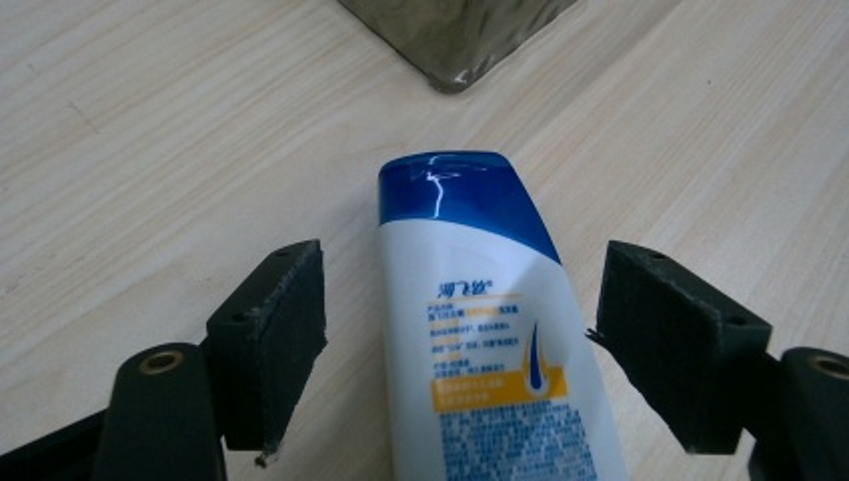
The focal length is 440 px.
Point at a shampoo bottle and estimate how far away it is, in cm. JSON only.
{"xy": [491, 341], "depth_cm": 10.8}
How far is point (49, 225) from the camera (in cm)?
14.5
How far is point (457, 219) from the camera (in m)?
0.119
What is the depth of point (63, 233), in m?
0.145
